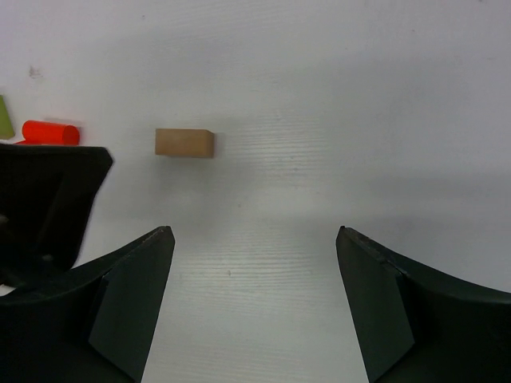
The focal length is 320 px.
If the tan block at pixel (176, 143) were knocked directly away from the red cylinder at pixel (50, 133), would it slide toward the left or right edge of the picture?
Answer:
right
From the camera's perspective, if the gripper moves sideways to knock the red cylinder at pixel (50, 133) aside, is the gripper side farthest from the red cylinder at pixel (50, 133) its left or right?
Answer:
right
